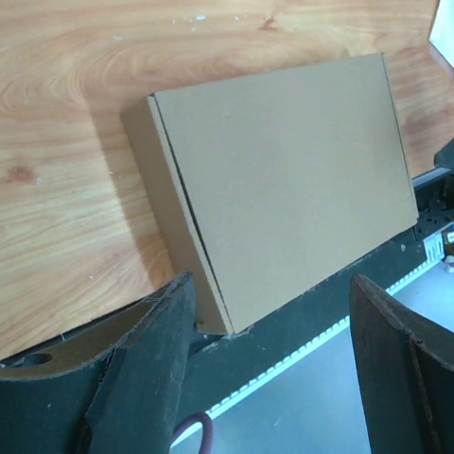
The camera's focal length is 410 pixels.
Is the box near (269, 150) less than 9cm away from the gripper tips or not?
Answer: no
